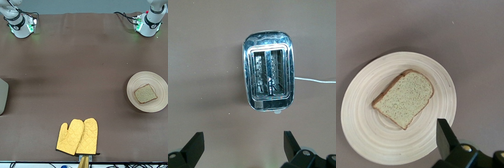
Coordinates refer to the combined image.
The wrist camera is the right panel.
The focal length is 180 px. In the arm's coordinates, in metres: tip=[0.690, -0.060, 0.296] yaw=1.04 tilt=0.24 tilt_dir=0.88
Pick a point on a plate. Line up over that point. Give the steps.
Plate: at (362, 124)
Where the gripper would land: (364, 74)
Offset right in the image ≈ -0.011 m
Offset up in the image ≈ -0.134 m
Image right, in the arm's axes = (cos(yaw), sin(yaw)) = (cos(1.04), sin(1.04)) = (0.506, 0.862)
Image up, in the arm's axes = (-sin(yaw), cos(yaw)) = (-0.862, 0.506)
Move = offset right · image right + offset up · image up = -0.011 · (0.506, 0.862) + (-0.134) · (-0.862, 0.506) = (0.110, -0.077) m
Goal = tip + move = (0.690, -0.060) + (0.110, -0.077) = (0.800, -0.137) m
Length of the move = √(0.110² + (-0.077)²) = 0.134 m
Lined up already (within 0.02 m)? 0.134 ≥ 0.02, so no
